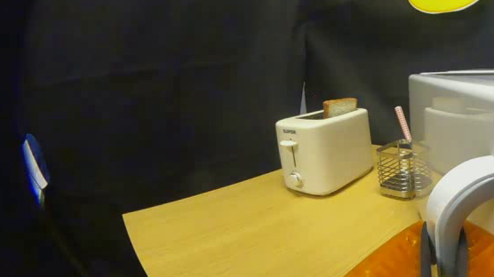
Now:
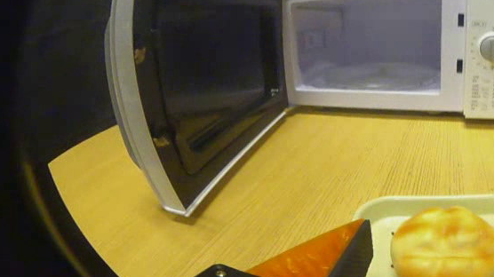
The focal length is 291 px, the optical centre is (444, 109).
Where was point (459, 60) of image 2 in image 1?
out of view
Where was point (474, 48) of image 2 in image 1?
out of view
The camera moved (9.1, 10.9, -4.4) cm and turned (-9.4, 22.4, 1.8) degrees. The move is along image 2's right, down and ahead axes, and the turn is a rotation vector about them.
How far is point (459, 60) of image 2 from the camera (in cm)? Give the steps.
Same point in image 1: out of view, so can't triangulate
Depth ≈ 42.7 cm
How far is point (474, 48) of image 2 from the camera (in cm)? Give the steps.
Same point in image 1: out of view, so can't triangulate
Depth ≈ 39.3 cm
